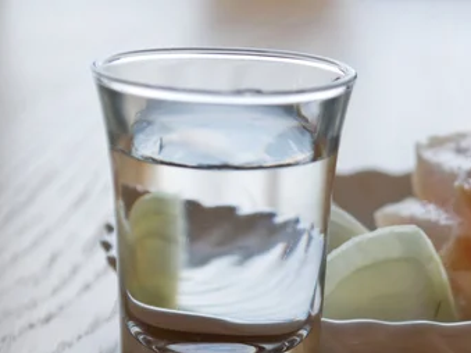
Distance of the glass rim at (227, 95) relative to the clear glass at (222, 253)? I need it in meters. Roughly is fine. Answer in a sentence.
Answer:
The clear glass at (222, 253) and the glass rim at (227, 95) sit about 0.03 meters from each other.
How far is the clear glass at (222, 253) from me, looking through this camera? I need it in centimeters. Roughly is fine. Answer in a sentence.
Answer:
The clear glass at (222, 253) sits 34 centimeters from the camera.
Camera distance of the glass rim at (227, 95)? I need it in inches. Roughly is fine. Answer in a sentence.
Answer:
From the viewpoint of this photo, the glass rim at (227, 95) is 13 inches away.
